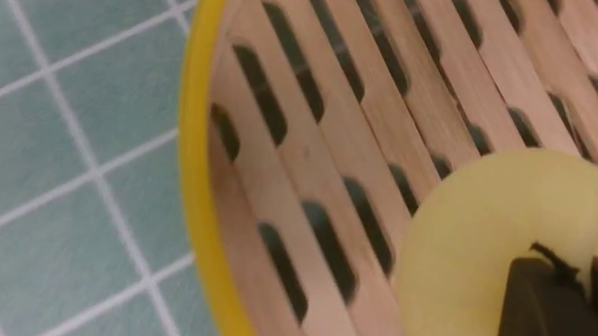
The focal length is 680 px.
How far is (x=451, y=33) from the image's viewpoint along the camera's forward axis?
21.3 cm

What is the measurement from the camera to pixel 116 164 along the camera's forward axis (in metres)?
0.224

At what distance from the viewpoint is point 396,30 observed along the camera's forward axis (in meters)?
0.212

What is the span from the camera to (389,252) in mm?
199

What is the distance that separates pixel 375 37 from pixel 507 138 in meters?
0.052

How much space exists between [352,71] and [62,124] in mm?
98

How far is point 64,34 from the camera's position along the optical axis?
0.762 ft

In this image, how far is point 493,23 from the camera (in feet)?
0.705

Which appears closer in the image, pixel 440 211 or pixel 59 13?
pixel 440 211

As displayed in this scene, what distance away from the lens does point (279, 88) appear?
0.202m

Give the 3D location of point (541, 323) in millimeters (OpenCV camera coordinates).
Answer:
(34, 22, 97)

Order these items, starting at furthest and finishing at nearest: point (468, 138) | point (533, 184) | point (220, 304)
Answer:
point (468, 138) → point (220, 304) → point (533, 184)

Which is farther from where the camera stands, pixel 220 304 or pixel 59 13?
pixel 59 13

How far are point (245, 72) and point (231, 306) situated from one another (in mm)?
79

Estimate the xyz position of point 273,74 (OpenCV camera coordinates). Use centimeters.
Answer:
(-0.8, -2.8, 20.2)

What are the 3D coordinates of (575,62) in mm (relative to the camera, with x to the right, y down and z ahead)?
(87, -33, 215)

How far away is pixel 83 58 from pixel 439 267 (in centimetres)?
15.8

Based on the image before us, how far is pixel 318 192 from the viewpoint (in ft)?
0.645

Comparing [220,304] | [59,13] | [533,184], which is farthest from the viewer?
[59,13]

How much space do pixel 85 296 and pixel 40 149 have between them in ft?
0.167

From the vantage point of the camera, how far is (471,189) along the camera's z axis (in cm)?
11.9
